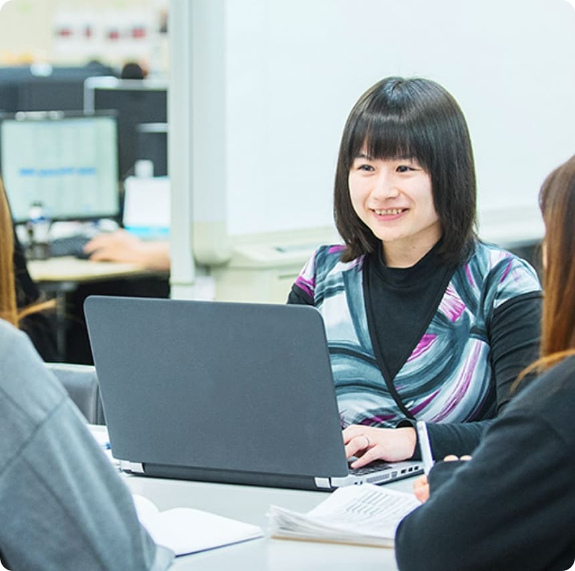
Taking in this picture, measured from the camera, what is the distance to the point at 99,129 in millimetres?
8852

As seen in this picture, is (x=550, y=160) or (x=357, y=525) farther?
(x=550, y=160)

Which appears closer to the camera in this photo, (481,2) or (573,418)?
(573,418)

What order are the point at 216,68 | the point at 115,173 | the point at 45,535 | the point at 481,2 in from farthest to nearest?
the point at 115,173 → the point at 481,2 → the point at 216,68 → the point at 45,535

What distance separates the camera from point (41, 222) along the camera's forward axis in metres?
8.38

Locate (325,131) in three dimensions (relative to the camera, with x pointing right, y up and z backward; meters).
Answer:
(0.12, 0.48, -6.47)

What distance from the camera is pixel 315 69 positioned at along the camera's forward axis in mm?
6369

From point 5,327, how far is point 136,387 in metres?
1.06

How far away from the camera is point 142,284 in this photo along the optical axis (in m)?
8.27

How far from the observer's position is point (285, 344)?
2.83 metres

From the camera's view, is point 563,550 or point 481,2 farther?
point 481,2

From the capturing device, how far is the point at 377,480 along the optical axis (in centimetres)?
307

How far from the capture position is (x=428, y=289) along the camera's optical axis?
11.9ft

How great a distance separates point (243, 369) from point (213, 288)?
328cm

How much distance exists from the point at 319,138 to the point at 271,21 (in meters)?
0.46

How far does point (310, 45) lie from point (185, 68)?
53cm

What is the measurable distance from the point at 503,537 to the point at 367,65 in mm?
4548

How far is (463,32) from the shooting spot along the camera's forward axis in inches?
285

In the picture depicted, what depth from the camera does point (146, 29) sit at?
18188mm

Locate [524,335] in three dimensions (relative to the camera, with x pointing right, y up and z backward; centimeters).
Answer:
(39, -8, -343)

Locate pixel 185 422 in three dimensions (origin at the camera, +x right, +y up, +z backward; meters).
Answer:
(-0.15, -0.20, -3.02)

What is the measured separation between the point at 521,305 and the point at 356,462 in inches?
20.1

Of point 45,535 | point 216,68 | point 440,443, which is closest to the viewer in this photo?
point 45,535
